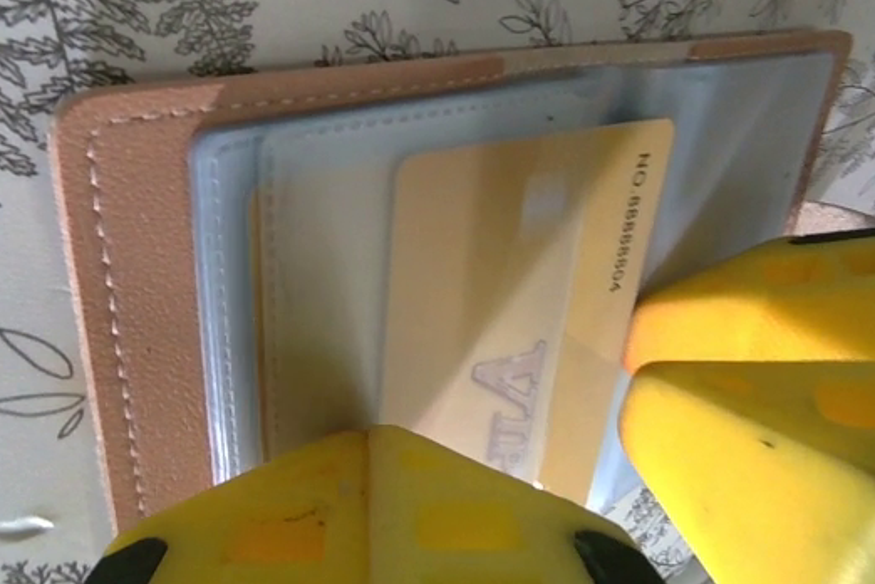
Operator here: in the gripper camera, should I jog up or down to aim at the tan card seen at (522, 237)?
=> Up
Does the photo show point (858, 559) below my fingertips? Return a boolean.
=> True
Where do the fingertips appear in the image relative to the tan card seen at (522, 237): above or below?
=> Below
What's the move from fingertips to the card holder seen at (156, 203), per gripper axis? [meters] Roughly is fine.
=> Left by 0.02 meters; up by 0.04 meters; back by 0.00 meters
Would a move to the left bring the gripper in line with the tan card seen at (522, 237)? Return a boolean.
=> False
